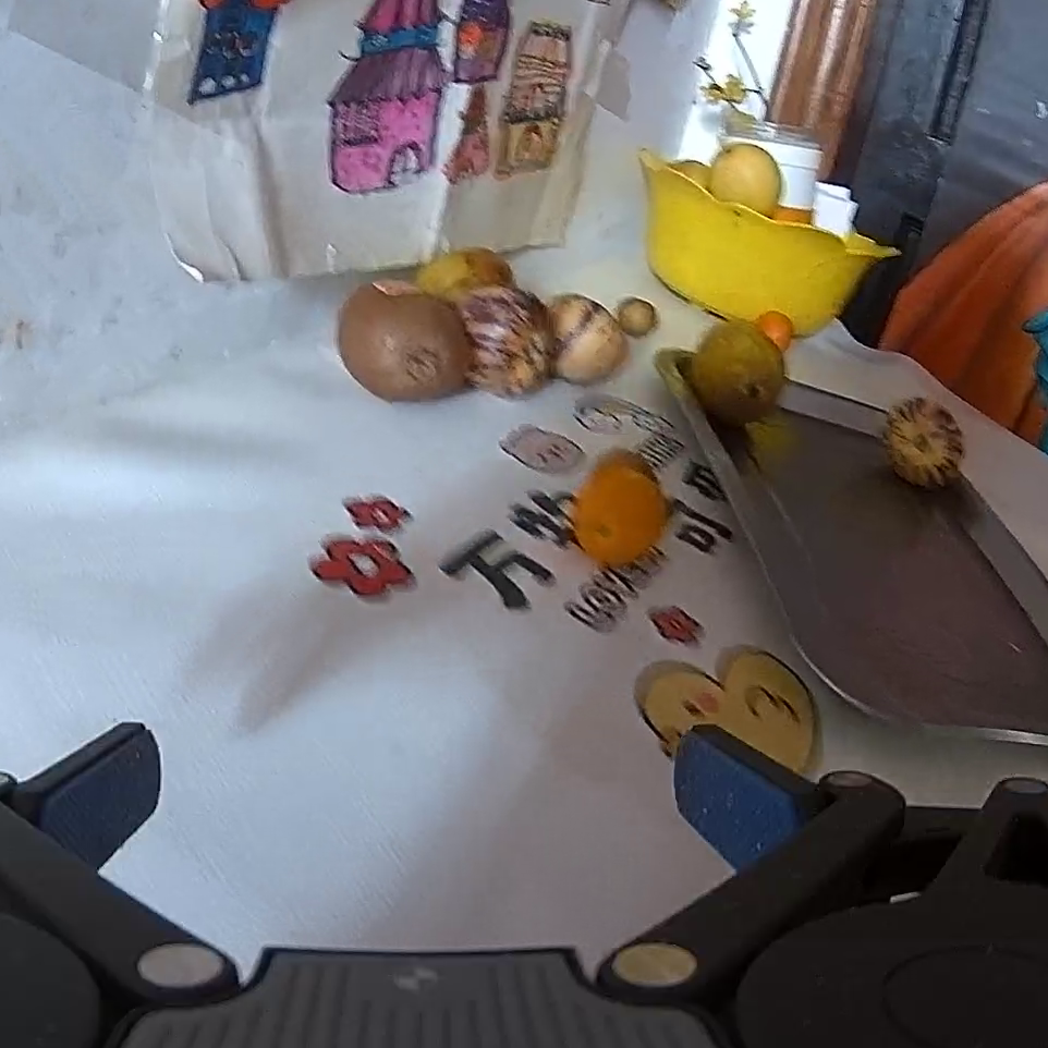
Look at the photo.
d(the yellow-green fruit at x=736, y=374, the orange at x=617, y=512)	16.3 cm
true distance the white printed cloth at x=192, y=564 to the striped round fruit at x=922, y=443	39.0 cm
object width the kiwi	5.7 cm
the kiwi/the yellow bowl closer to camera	the kiwi
